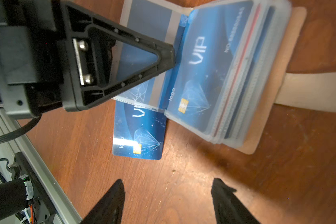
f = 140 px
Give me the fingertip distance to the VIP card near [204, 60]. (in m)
0.089 metres
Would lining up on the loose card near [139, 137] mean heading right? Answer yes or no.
no
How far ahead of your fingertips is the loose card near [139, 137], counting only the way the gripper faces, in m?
0.057 metres
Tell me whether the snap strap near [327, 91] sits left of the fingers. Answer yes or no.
no
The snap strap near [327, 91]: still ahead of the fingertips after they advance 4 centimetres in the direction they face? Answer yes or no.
no
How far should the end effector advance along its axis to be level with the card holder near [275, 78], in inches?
1.5 inches
